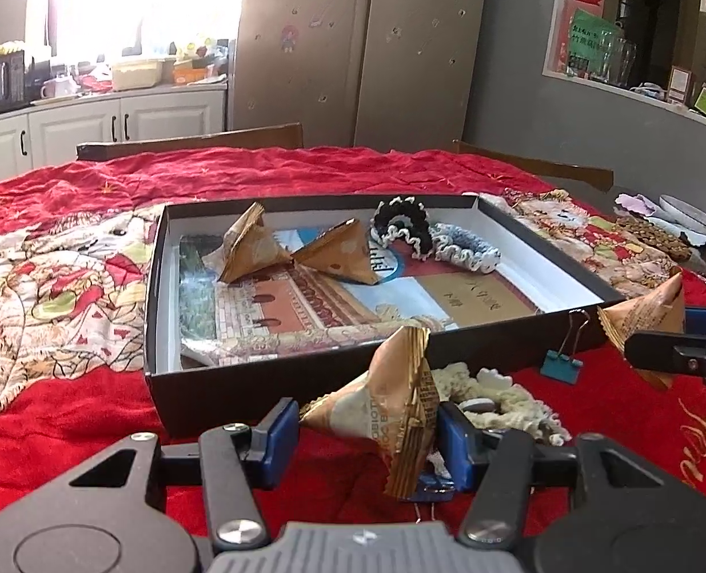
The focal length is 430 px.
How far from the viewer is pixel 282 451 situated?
4.52 inches

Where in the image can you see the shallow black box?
(155, 298)

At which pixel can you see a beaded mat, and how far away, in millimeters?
[652,232], 607 millimeters

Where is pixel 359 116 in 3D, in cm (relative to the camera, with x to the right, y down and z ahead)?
(2.2, -62.4, 147.4)

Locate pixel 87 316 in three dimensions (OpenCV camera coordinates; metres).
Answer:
(-0.184, 0.018, 0.253)

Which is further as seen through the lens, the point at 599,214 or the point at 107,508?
the point at 599,214

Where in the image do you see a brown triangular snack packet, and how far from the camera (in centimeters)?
[389,409], 13.3 centimeters

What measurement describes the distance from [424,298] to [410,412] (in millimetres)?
186

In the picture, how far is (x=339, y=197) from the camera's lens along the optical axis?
392 millimetres

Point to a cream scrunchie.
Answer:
(509, 398)

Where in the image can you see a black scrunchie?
[401, 224]

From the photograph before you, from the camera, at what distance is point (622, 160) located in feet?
3.302

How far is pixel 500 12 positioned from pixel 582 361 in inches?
64.70

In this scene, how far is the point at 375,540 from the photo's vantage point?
0.057 metres

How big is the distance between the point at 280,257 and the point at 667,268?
0.485 meters

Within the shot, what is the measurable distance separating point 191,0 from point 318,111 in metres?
1.092

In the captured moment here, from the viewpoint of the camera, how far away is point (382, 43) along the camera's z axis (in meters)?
1.354

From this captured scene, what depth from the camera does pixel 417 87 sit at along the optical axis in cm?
147.9

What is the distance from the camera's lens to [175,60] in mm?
1646

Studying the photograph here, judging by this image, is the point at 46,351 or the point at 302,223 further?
the point at 302,223

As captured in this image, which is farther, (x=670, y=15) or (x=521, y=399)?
(x=670, y=15)

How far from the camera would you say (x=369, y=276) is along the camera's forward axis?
31.9cm

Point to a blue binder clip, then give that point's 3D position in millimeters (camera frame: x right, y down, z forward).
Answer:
(561,368), at (136, 53, 252)
